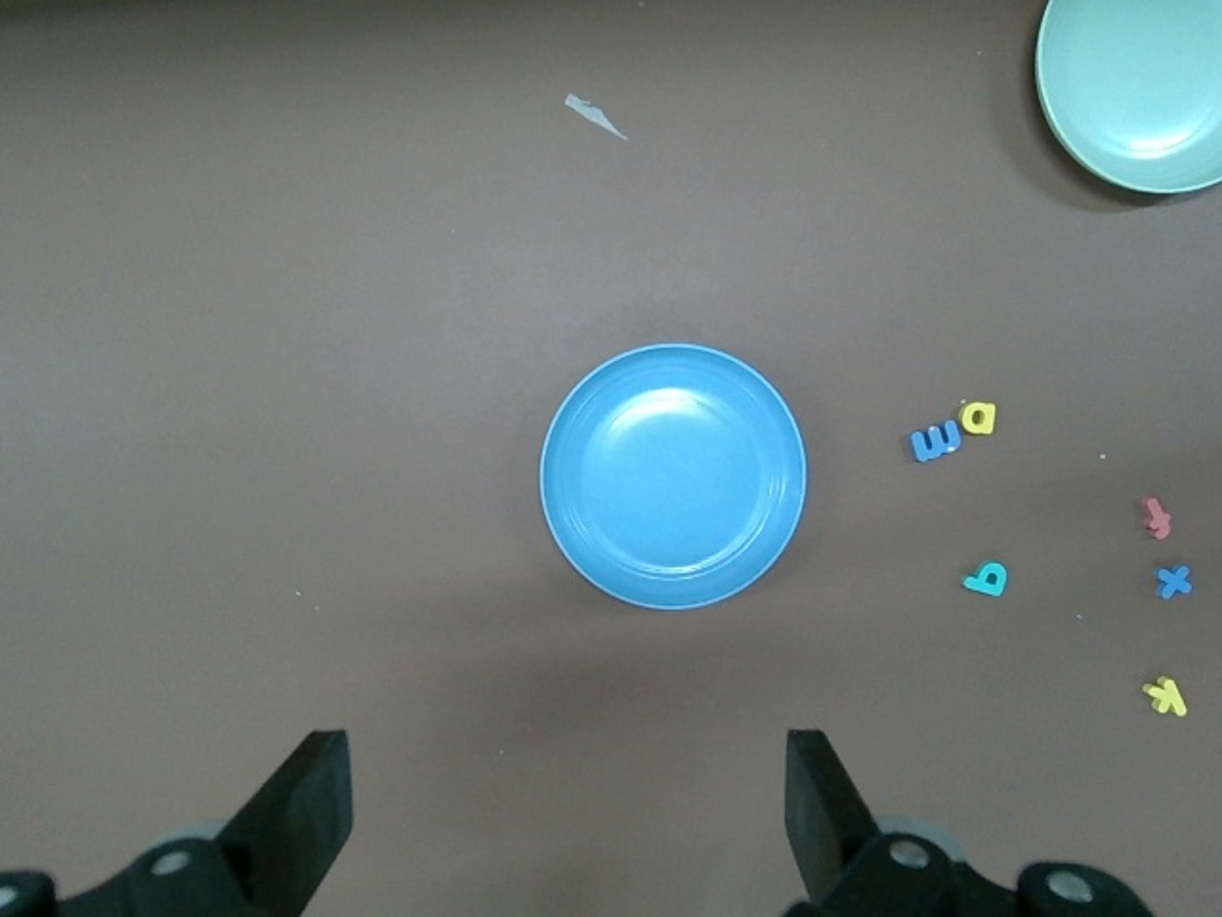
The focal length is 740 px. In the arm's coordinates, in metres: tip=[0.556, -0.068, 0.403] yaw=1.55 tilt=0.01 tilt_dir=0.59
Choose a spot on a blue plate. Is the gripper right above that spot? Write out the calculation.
Blue plate: pixel (673, 469)
Spot straight below the gripper: (600, 496)
Gap right in the image: about 0.056 m
Gap up in the image: about 0.019 m
Image right, in the arm's axes = (cos(yaw), sin(yaw)) = (cos(1.55), sin(1.55)) = (0.021, 1.000)
Image up, in the arm's axes = (-sin(yaw), cos(yaw)) = (-1.000, 0.021)
Move = gap right * image right + gap up * image up = 0.056 * (0.021, 1.000) + 0.019 * (-1.000, 0.021) = (-0.018, 0.056) m
Target = tip + move = (0.556, -0.068) + (-0.018, 0.056) = (0.538, -0.012) m
Distance to move = sqrt((-0.018)^2 + 0.056^2) = 0.059 m
Lined up (within 0.02 m)? 0.059 >= 0.02, so no
